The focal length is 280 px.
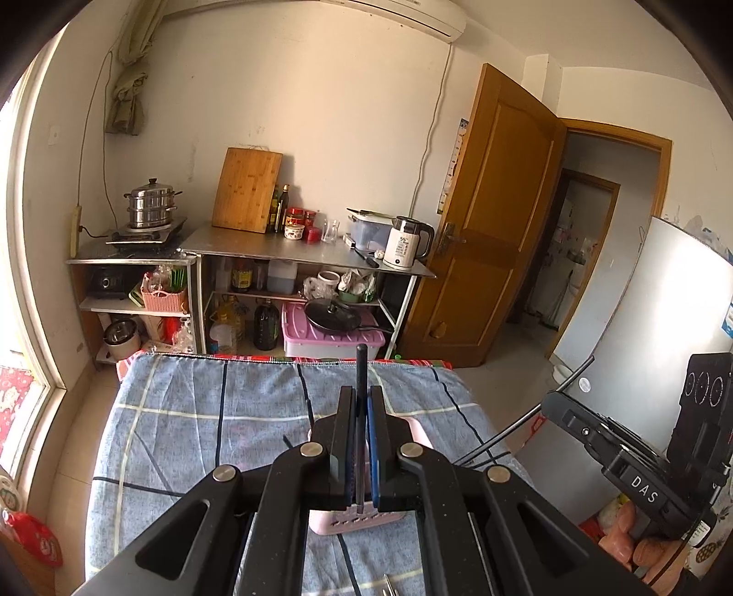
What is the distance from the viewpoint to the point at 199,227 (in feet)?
4.25

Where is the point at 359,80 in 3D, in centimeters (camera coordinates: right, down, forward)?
(-2.2, -132.9, 113.8)

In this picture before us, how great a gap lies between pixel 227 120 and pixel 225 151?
18.5 centimetres

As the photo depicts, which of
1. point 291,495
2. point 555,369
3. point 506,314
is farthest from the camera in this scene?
point 555,369

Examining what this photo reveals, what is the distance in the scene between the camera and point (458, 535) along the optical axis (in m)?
0.05

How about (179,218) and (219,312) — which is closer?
(179,218)

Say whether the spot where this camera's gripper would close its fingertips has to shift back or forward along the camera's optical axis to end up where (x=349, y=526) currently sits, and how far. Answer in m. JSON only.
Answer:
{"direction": "forward", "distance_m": 0.187}

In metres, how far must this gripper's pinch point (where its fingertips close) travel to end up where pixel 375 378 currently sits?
0.51

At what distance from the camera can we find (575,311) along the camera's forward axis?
2267mm

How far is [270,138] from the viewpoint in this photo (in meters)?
1.21

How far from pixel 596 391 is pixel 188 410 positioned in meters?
1.21

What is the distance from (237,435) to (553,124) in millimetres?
2141

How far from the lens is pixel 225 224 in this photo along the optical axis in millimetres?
1310

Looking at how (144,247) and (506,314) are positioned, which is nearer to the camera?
(144,247)

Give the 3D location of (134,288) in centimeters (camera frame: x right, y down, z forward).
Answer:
(-108.4, -15.7, 100.6)

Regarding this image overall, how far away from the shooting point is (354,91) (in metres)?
1.17

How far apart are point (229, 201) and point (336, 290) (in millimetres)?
797

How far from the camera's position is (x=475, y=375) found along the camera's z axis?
1995 mm

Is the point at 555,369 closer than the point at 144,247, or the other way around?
the point at 144,247

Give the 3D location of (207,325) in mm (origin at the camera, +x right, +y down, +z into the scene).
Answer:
(-805, 21, 1299)

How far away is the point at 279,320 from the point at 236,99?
130.9cm

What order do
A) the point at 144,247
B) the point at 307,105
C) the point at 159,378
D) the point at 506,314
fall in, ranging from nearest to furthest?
the point at 159,378, the point at 144,247, the point at 307,105, the point at 506,314

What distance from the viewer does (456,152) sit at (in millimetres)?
1483

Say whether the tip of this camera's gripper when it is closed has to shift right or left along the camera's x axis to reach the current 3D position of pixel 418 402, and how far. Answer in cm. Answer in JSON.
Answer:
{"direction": "right", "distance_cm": 12.2}

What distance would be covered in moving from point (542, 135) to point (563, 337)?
204.9 cm

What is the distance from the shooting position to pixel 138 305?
101.4 cm

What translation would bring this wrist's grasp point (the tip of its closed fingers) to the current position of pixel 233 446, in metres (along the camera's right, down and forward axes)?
(-0.208, 0.167, 0.256)
